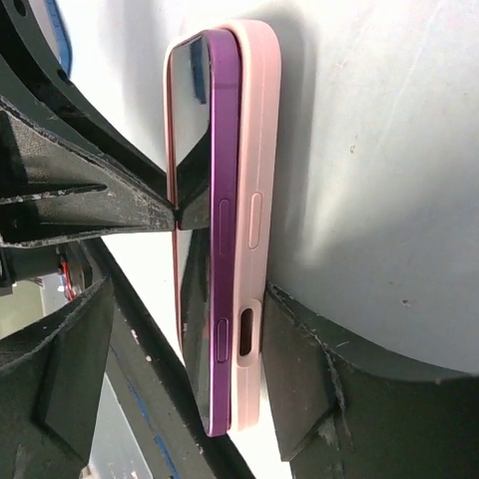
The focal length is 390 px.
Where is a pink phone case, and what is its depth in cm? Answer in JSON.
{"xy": [256, 39], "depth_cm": 10.2}
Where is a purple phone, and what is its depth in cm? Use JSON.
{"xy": [204, 87], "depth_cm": 11.1}
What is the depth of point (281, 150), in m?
0.130
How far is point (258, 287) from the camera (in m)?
0.126
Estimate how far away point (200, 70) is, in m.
0.113
